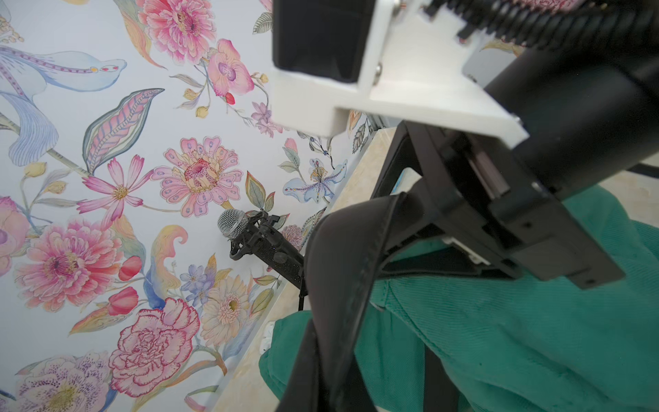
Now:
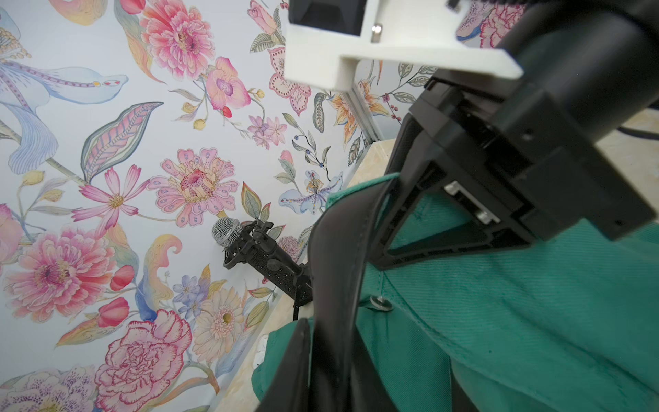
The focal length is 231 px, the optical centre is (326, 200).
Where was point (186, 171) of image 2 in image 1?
[190, 161]
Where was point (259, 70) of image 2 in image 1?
[262, 53]
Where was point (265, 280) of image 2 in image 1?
[269, 269]
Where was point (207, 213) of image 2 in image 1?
[212, 203]
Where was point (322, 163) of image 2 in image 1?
[327, 151]
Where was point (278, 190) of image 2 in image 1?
[282, 179]
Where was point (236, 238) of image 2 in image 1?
[242, 230]
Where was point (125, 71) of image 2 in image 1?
[123, 55]
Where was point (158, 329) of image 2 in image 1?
[167, 316]
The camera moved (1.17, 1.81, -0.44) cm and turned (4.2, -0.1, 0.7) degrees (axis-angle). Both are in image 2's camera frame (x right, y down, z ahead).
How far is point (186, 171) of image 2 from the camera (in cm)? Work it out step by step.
In image 1: (190, 161)
Lens distortion: small
With the camera's turn undone = (190, 161) rotated by (-4.2, 0.1, -0.7) degrees = (191, 180)
Shift in y = 180 - 171 = 9 px, too small to triangulate
Depth ≈ 44.1 cm
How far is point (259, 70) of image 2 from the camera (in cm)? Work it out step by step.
In image 1: (262, 53)
Lens distortion: small, but non-square pixels can throw off triangulation
Depth ≈ 53.6 cm
